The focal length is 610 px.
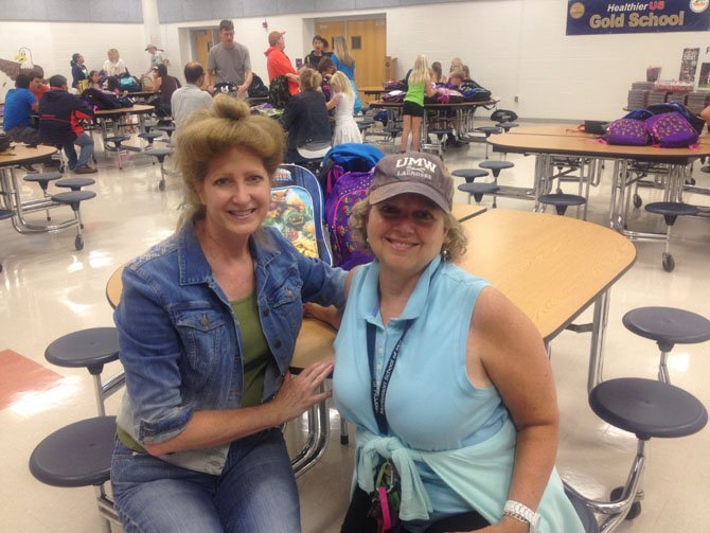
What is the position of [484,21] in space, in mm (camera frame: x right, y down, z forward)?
(2655, -5007, 12492)

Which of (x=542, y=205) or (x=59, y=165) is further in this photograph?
(x=59, y=165)

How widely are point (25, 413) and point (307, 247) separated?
5.62ft

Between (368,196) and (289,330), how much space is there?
1.30 ft

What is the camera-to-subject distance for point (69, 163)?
8531mm

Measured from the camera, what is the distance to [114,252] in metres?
5.12

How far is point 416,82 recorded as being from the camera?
26.6ft

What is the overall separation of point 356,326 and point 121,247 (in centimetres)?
434

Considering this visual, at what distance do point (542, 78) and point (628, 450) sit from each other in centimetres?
1101

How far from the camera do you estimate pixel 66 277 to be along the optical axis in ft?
15.1

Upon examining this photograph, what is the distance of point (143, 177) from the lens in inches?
327

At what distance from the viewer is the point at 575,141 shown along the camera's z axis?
523 cm

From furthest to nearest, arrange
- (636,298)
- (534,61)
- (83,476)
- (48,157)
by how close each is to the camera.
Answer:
(534,61)
(48,157)
(636,298)
(83,476)

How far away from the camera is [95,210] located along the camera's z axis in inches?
257

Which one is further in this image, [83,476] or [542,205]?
[542,205]

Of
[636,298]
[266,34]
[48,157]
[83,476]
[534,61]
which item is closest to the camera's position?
[83,476]

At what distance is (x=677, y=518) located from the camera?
207cm

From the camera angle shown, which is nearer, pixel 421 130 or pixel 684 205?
pixel 684 205

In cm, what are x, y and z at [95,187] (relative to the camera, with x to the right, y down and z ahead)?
(-328, -101, 773)

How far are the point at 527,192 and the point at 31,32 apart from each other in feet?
45.1

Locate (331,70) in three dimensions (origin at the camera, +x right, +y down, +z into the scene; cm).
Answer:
(-29, -236, 734)

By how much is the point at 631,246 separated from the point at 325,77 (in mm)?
5673

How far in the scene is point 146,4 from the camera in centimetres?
1680
